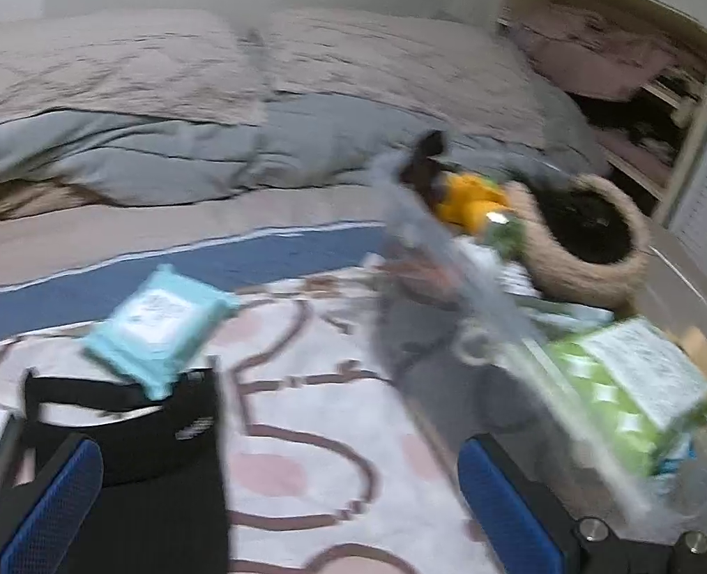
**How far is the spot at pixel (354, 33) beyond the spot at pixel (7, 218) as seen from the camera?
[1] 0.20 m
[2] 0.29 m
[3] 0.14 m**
2

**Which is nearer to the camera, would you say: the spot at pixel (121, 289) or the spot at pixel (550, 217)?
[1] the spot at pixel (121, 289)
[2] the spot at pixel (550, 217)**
2

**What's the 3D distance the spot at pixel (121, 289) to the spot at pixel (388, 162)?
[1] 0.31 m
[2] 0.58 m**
1

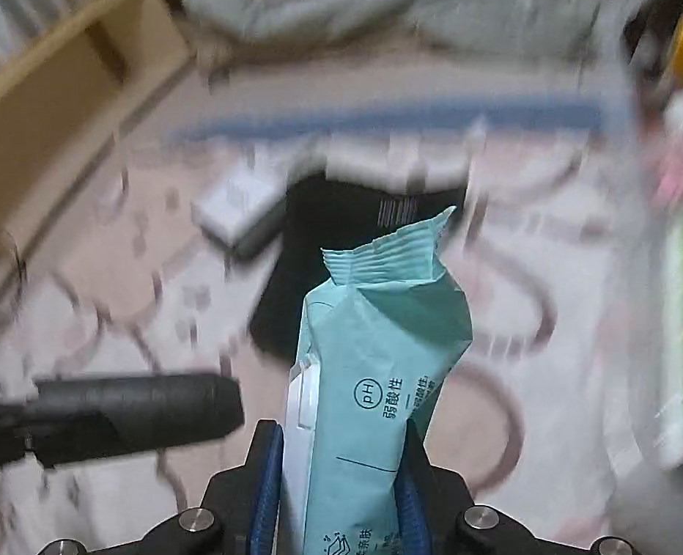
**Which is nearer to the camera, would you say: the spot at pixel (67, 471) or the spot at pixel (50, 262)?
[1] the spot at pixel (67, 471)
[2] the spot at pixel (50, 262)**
1

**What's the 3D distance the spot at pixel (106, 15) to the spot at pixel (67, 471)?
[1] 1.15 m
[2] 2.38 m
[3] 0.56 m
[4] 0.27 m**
1

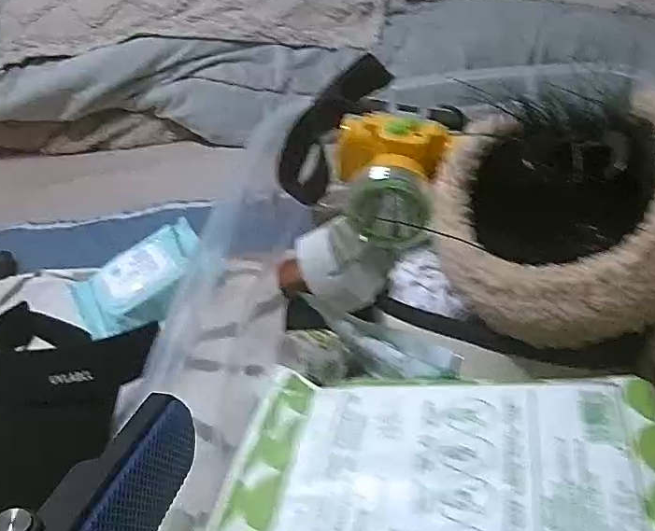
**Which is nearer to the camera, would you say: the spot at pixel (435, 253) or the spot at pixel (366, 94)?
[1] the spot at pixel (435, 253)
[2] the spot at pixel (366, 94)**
1

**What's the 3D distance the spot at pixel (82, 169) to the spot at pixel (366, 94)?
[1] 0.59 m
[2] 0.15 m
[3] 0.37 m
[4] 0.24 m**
1

